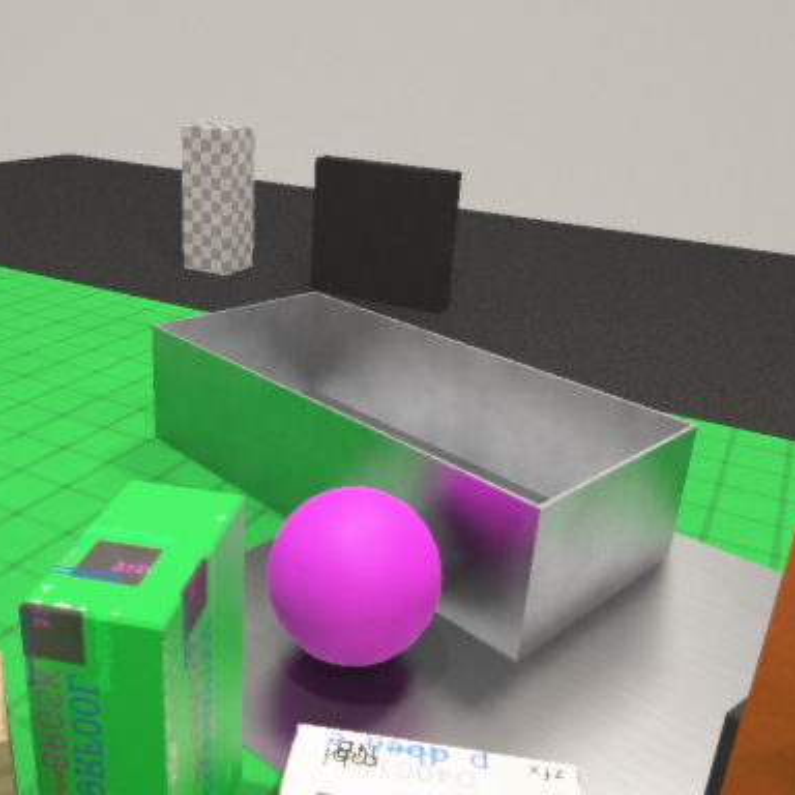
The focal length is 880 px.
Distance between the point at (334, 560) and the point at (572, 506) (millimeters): 82mm
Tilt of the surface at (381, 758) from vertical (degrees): 90°
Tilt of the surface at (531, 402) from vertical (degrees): 0°
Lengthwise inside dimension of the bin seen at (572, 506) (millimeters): 219mm
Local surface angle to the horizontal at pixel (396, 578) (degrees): 61°
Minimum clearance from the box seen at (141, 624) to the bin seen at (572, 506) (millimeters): 100mm
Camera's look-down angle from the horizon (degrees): 22°
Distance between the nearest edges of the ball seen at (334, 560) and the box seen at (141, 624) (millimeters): 38mm
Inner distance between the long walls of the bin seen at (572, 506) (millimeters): 101mm
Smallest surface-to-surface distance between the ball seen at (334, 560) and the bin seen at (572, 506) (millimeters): 9mm
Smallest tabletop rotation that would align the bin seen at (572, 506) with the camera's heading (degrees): 48°
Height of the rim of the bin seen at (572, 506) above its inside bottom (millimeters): 57mm
